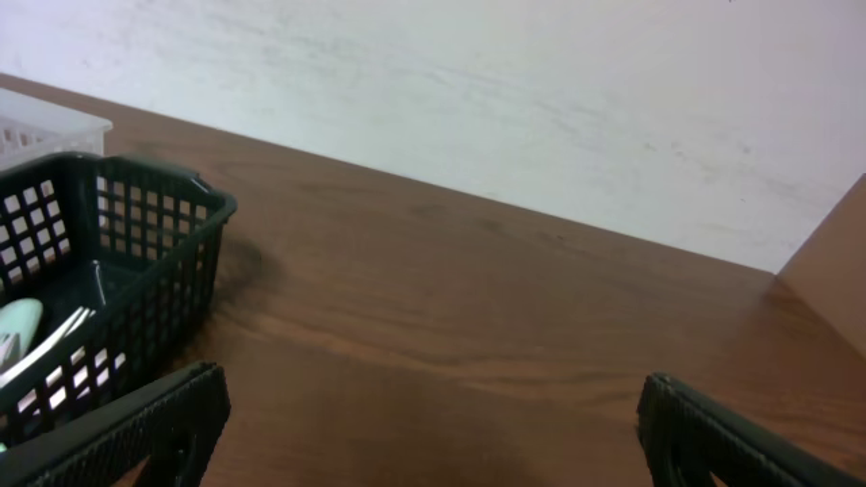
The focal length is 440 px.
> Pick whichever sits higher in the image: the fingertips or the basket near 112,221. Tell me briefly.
In the image, the basket near 112,221 appears higher than the fingertips.
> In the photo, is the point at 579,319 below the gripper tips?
No.
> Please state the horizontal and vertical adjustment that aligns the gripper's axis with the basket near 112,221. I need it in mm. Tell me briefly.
Move 230 mm left and 46 mm down.
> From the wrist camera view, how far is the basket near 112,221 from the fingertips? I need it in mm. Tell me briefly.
Distance from the fingertips to the basket near 112,221: 320 mm.
